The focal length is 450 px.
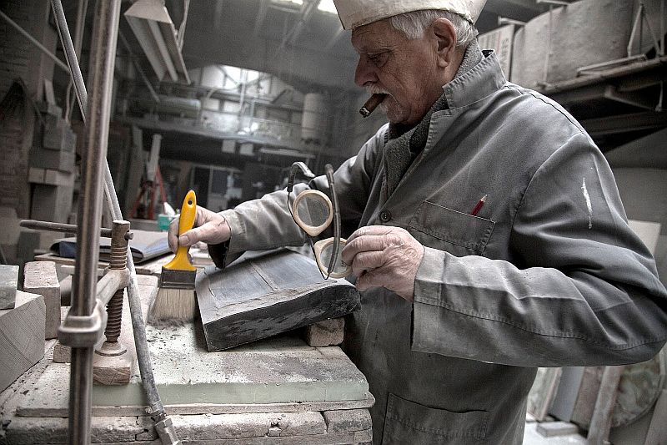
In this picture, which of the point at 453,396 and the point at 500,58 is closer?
the point at 453,396

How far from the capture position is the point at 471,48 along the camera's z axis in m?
1.24

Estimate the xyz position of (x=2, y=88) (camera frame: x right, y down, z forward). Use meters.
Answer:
(-3.85, -1.55, 5.20)

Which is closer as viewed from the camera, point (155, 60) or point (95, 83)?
point (95, 83)

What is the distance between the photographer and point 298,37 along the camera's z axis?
10.2 feet

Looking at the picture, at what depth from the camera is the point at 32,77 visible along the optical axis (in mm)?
5320

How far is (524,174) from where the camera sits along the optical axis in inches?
41.6

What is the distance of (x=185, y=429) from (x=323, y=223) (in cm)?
55

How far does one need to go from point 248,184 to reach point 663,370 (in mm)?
4500

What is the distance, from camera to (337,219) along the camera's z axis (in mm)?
1013

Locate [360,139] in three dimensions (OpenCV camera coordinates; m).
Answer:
(0.17, -0.52, 2.78)

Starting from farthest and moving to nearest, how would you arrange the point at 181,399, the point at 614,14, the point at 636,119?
the point at 636,119
the point at 614,14
the point at 181,399

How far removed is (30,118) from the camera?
5.29m

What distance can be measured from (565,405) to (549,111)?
3.21m

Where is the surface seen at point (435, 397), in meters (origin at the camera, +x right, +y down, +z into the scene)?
(0.26, 0.45, 1.14)

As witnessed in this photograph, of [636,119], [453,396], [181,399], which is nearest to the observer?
[181,399]

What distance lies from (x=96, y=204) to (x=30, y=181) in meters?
5.95

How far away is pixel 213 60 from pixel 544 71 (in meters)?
2.72

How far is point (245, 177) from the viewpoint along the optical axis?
19.9 ft

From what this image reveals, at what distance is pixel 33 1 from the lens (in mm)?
5180

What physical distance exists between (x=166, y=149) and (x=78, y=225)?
11498 mm

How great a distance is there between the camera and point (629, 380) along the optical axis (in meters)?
3.19

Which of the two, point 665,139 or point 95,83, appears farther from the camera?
point 665,139
